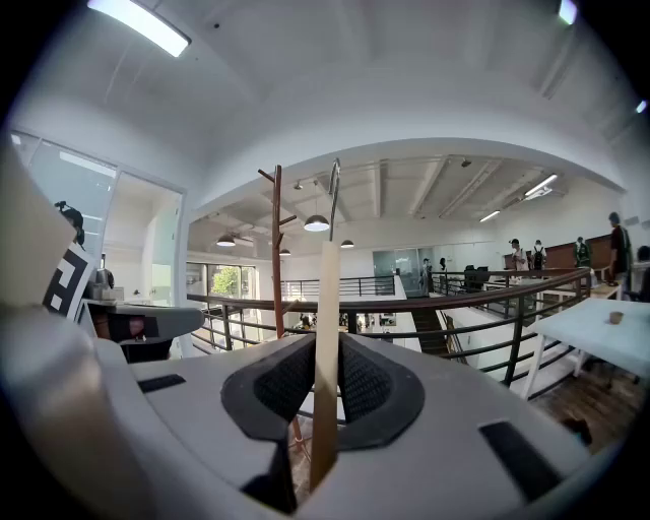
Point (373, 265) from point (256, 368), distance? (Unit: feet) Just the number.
21.8
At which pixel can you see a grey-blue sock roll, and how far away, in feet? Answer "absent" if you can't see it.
absent
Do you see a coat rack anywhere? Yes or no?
yes
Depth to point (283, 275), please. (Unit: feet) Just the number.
24.6
